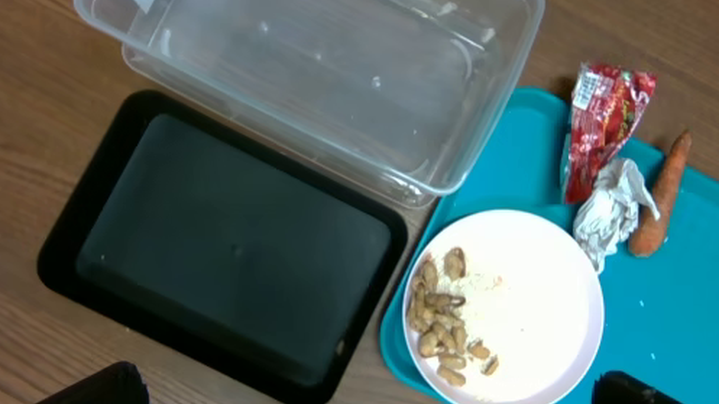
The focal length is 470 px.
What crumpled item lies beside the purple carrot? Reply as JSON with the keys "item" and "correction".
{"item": "crumpled white tissue or paper", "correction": "The carrot is orange, not purple."}
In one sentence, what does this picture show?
A wooden surface holds a clear plastic container, a black tray, and a blue tray with a white dish of peanuts, a carrot, a red packet and a crumpled tissue.
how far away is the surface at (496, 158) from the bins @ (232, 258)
26.6 centimetres
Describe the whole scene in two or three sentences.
Seen from above, an empty black tray and a clear plastic container sit on a wood-grain surface. To the right is a blue tray with a carrot, a crumpled white tissue and a red packet, along with a white dish holding peanuts. Dark gripper tips show at the bottom edge.
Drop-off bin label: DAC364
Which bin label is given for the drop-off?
DAC364
